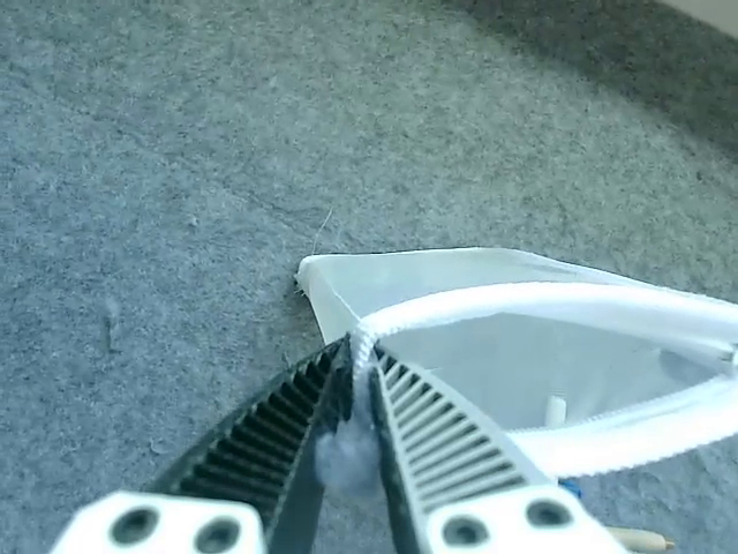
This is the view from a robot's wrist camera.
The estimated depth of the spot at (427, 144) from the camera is 15 in.
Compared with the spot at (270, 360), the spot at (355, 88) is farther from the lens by 3 in.
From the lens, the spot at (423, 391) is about 4 in away.
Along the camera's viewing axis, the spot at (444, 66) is 16 in out.
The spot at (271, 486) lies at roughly 3 in from the camera.
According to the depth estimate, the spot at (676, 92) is 17 in from the camera.
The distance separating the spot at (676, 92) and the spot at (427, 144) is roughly 9 in.
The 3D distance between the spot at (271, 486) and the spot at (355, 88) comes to 14 in.
